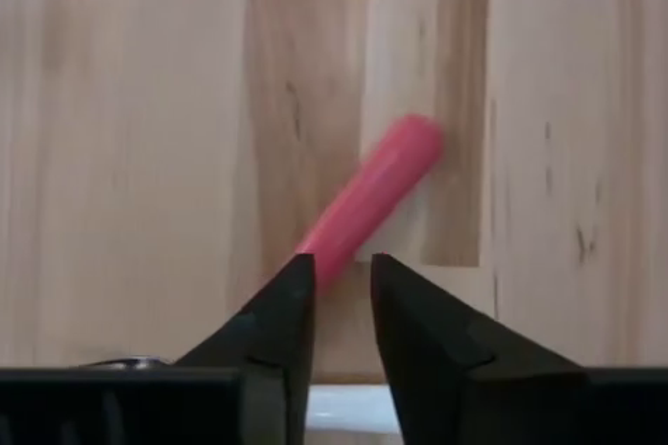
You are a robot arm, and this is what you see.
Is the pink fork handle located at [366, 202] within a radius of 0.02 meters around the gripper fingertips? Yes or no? no
